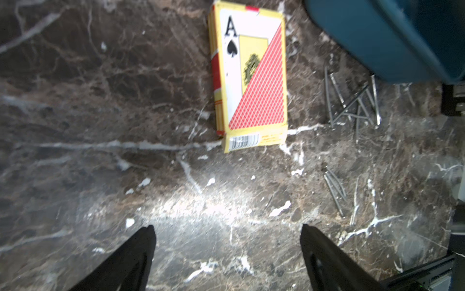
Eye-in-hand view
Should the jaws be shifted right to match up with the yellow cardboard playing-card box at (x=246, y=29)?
Yes
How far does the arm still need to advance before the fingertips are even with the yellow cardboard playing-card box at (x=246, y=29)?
Roughly 3.5 in
